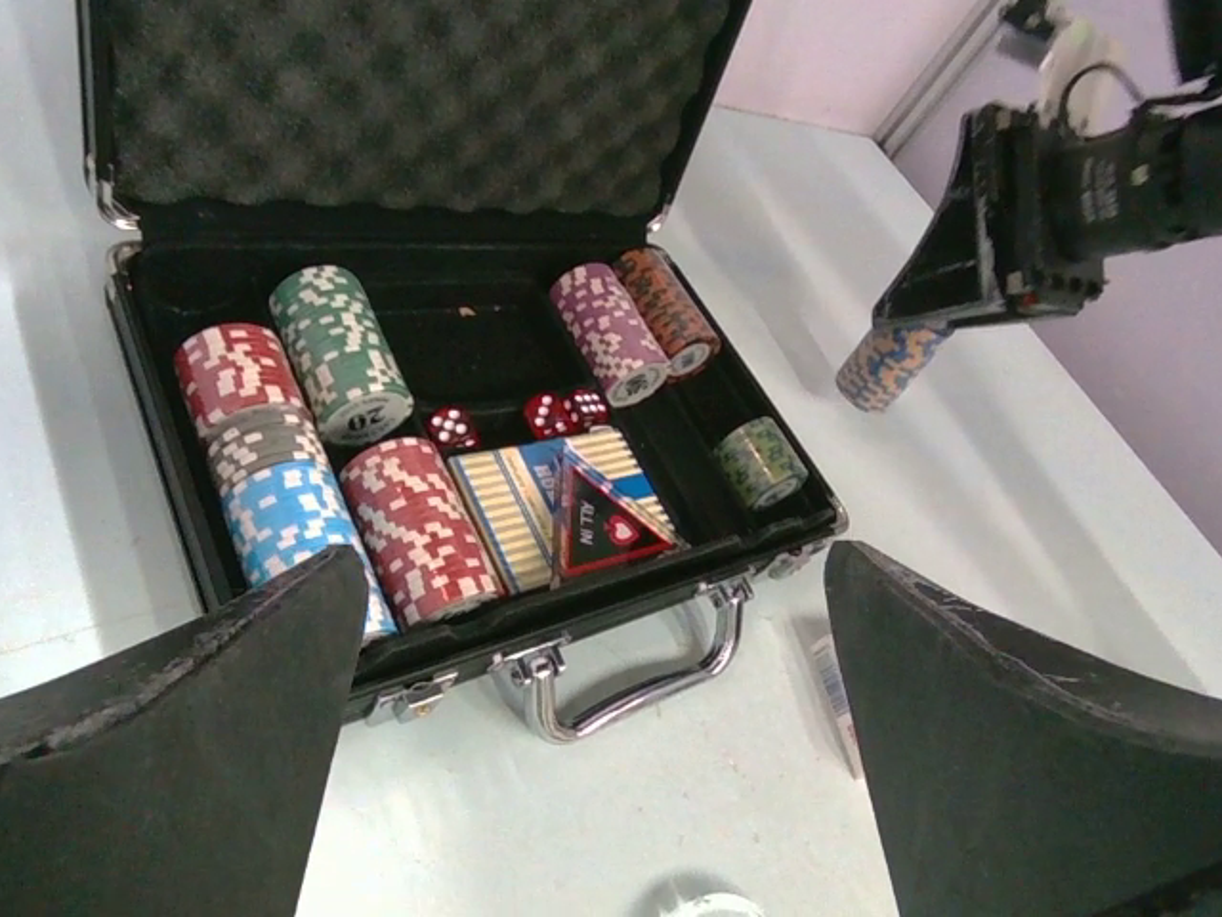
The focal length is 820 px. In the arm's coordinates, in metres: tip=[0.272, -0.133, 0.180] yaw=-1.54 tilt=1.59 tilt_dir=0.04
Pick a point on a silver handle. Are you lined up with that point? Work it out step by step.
Silver handle: pixel (537, 667)
Going straight down, the gripper lands at: (371, 827)
Error right in the image ≈ 0.045 m
Error up in the image ≈ 0.054 m
Image right, in the arm's axes = (cos(yaw), sin(yaw)) = (cos(-1.54), sin(-1.54)) = (0.031, -1.000)
Image up, in the arm's axes = (-sin(yaw), cos(yaw)) = (1.000, 0.031)
Move = error right × image right + error up × image up = 0.045 × (0.031, -1.000) + 0.054 × (1.000, 0.031) = (0.055, -0.043) m
New position = tip + move = (0.272, -0.133) + (0.055, -0.043) = (0.327, -0.176) m
Distance to move = √(0.055² + (-0.043)²) = 0.070 m
Lined up (within 0.02 m)? 0.070 ≥ 0.02, so no
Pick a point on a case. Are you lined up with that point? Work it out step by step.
Case: pixel (436, 144)
Going straight down, the gripper lands at: (371, 827)
Error right in the image ≈ -0.038 m (measured parallel to the ground, though from here the point appears right of the landing spot)
Error up in the image ≈ 0.278 m
Image right, in the arm's axes = (cos(yaw), sin(yaw)) = (cos(-1.54), sin(-1.54)) = (0.031, -1.000)
Image up, in the arm's axes = (-sin(yaw), cos(yaw)) = (1.000, 0.031)
Move = error right × image right + error up × image up = -0.038 × (0.031, -1.000) + 0.278 × (1.000, 0.031) = (0.277, 0.047) m
New position = tip + move = (0.272, -0.133) + (0.277, 0.047) = (0.549, -0.086) m
Distance to move = √(0.277² + 0.047²) = 0.281 m
Lined up (within 0.02 m)? 0.281 ≥ 0.02, so no
